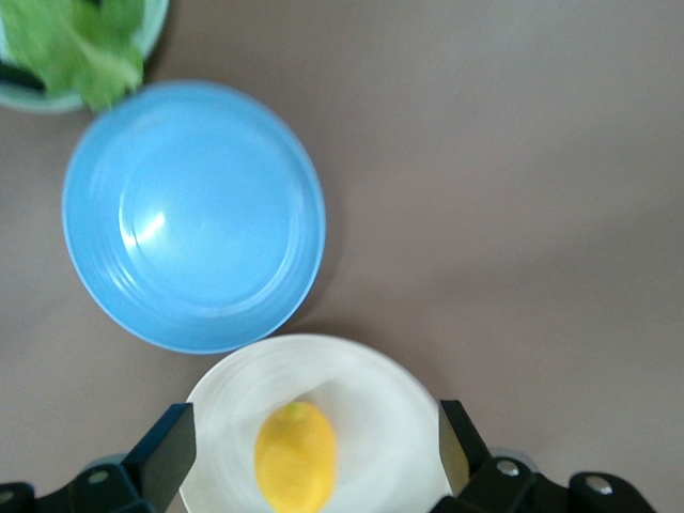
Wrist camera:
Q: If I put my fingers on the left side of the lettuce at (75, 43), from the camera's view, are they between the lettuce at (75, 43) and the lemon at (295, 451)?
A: no
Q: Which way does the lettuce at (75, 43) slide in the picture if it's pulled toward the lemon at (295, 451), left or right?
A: right
